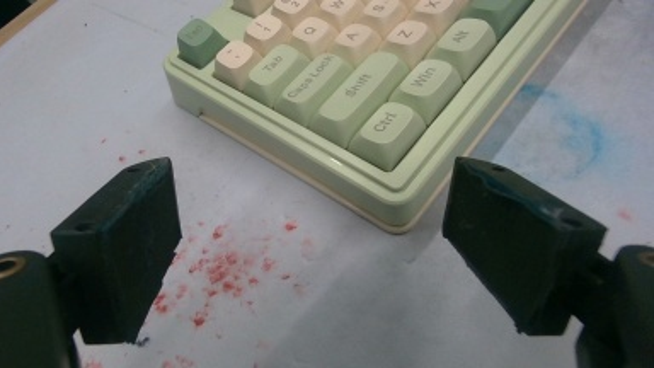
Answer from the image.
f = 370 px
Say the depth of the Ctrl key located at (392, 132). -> 12.2 centimetres
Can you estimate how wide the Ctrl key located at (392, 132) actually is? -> 2.2 centimetres
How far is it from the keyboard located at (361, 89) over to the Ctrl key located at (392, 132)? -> 2.3 centimetres
